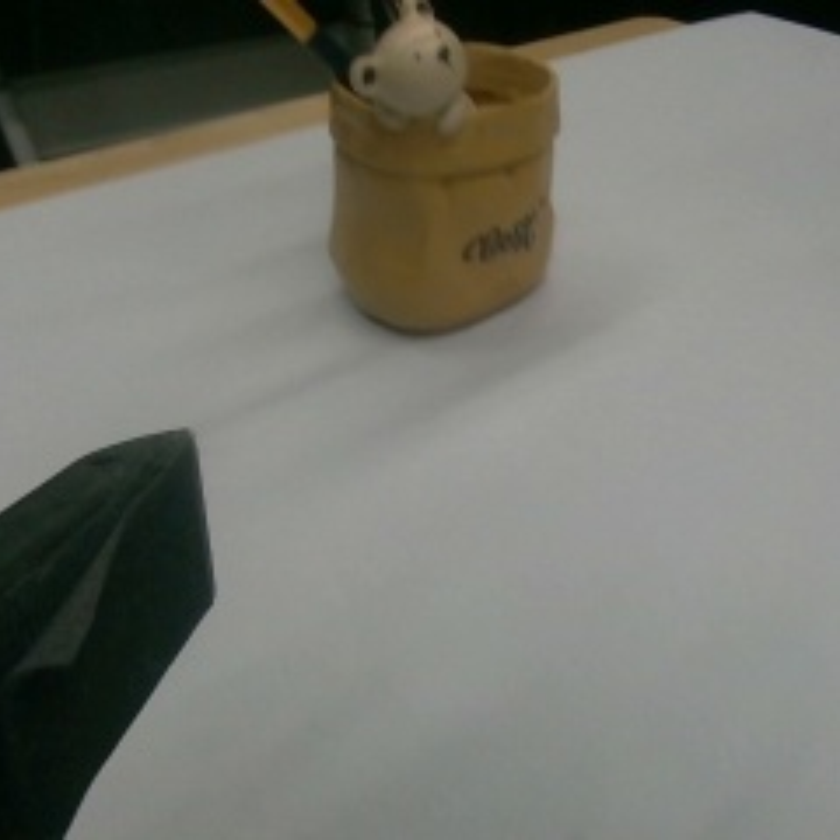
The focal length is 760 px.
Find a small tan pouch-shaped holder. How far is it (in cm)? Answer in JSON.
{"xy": [446, 218], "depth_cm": 24.5}
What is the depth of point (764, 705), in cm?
17.2
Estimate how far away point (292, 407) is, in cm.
24.6
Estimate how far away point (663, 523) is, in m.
0.211
